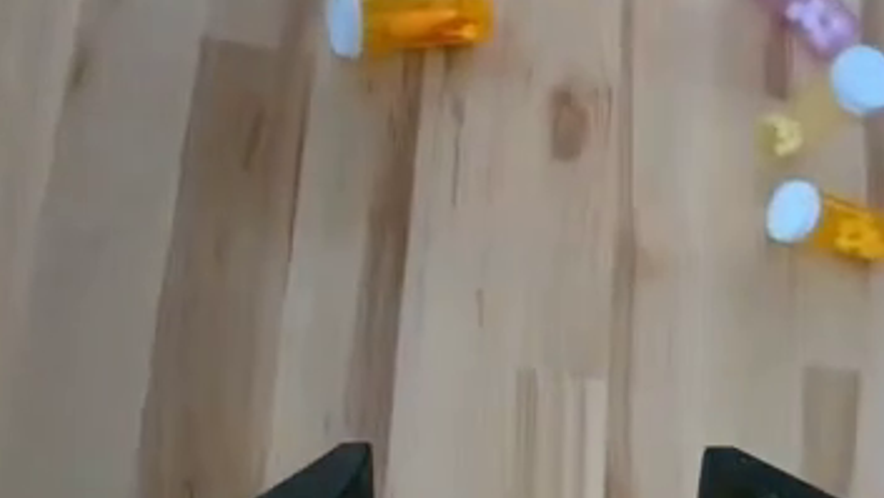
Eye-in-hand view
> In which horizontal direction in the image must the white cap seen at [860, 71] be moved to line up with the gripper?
left
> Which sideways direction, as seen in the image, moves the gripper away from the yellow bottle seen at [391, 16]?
right
